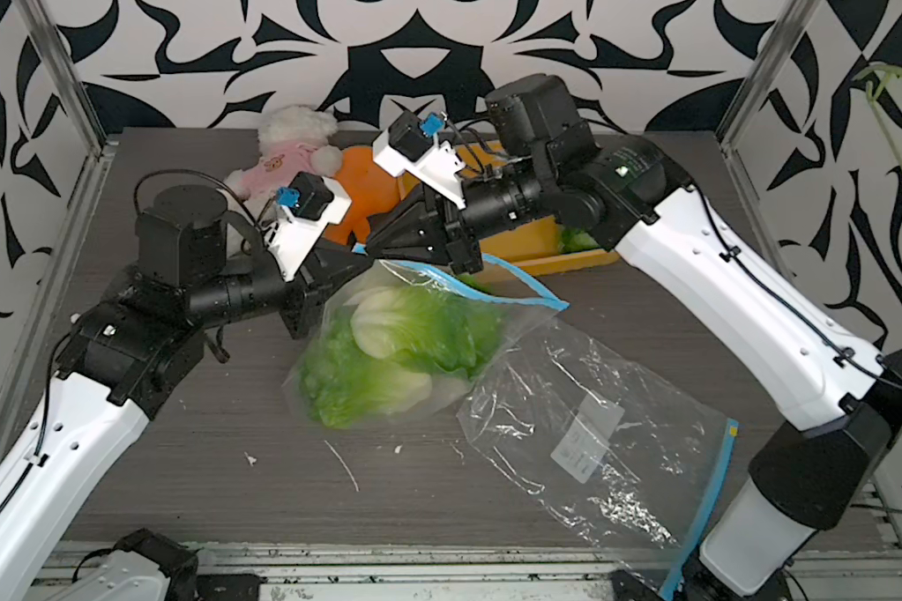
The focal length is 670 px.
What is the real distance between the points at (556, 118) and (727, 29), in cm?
75.3
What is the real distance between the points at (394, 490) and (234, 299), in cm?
41.9
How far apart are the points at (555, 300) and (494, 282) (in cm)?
6.9
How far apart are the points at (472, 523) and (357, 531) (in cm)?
14.1
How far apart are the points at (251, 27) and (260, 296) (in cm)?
65.4
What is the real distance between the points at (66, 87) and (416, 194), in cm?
80.8
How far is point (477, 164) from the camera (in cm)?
57.4
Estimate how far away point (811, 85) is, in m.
1.063
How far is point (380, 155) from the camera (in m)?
0.566
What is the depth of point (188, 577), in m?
0.668
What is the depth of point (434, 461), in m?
0.861
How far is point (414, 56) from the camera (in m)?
1.155
